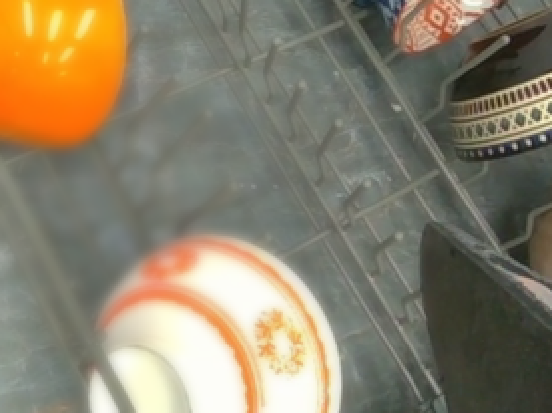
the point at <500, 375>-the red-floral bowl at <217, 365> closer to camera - the point at <500, 375>
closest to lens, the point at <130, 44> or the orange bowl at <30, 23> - the orange bowl at <30, 23>
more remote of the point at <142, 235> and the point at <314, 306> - the point at <142, 235>
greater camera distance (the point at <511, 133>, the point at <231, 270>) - the point at <511, 133>
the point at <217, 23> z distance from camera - 468 mm
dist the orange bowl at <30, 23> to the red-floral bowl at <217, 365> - 157 mm
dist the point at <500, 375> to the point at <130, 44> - 366 mm
